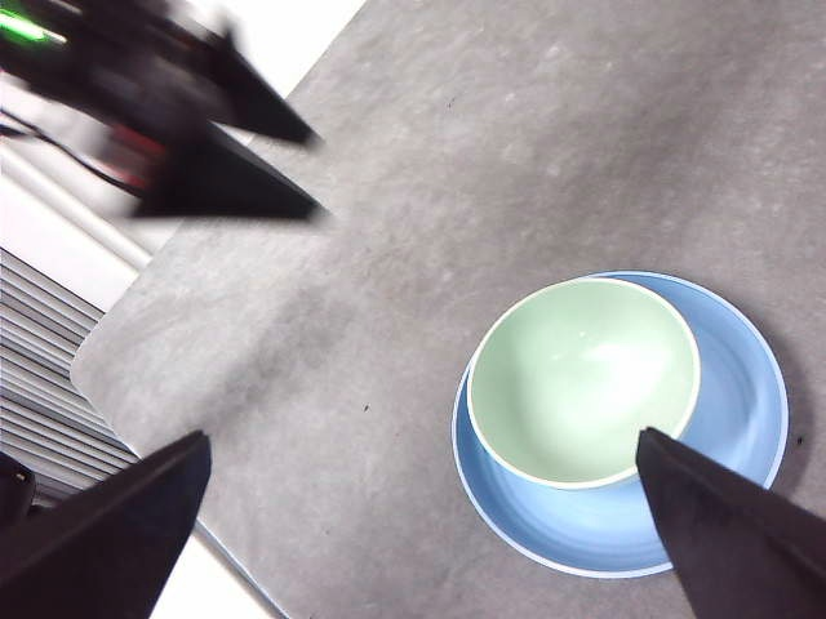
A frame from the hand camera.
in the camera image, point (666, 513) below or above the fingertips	below
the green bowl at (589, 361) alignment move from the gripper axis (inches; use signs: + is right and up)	[4.4, -4.2]
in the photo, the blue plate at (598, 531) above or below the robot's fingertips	below
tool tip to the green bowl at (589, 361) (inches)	11.7
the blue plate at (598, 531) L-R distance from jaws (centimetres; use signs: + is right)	10.1
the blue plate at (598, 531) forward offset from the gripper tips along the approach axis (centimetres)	16.4
